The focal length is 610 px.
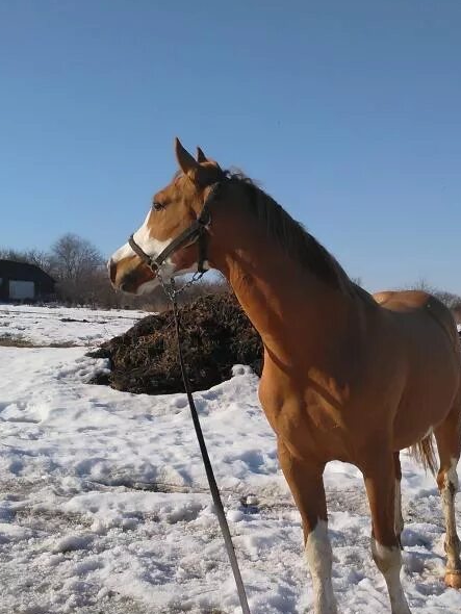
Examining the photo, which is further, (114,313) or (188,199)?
(114,313)

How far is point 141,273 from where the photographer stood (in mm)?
2930

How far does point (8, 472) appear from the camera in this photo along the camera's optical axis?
5792mm

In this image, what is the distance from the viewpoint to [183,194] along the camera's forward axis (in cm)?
281

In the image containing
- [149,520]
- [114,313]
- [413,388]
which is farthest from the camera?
[114,313]

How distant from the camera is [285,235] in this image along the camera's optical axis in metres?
2.82

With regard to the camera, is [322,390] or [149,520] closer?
[322,390]

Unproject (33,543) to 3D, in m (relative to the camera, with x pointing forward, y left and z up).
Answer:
(4.25, 1.34, -1.63)

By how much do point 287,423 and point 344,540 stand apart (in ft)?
6.20

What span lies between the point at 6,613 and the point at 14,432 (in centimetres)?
413

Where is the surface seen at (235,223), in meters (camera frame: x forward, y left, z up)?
(2.75, -0.03, 0.37)

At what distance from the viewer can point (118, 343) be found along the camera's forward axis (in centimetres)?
1045

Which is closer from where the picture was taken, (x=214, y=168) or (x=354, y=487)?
(x=214, y=168)

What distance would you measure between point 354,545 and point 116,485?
2.35 metres

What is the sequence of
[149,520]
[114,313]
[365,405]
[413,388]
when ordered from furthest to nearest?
[114,313] → [149,520] → [413,388] → [365,405]

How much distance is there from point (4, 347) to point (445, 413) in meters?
11.8

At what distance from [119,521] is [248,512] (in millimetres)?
1041

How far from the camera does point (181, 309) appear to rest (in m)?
11.2

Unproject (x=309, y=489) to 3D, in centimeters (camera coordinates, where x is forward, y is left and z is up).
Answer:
(300, -40, -92)

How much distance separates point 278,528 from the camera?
15.0 ft

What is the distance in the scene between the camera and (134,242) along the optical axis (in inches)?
114

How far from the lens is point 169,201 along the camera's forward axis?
2852 mm

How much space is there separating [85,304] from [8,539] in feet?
150
